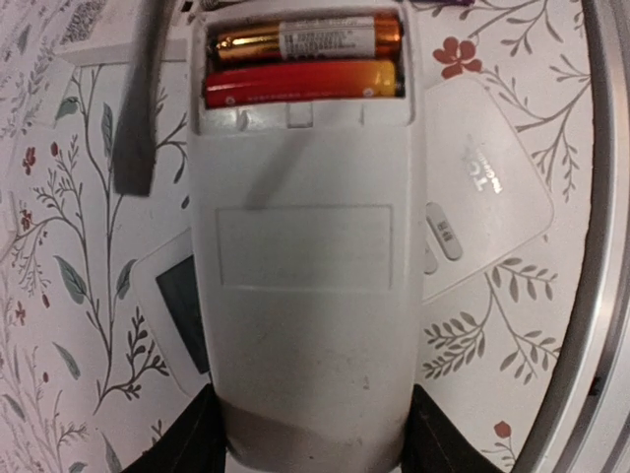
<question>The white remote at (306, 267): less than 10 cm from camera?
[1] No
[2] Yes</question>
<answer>[2] Yes</answer>
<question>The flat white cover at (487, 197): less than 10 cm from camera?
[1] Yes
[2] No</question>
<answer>[1] Yes</answer>
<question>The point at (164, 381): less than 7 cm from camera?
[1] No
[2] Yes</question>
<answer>[1] No</answer>
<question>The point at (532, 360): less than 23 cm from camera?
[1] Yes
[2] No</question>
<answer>[1] Yes</answer>
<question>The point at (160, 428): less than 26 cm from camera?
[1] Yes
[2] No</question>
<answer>[1] Yes</answer>
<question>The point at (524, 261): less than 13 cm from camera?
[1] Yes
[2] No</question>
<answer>[1] Yes</answer>
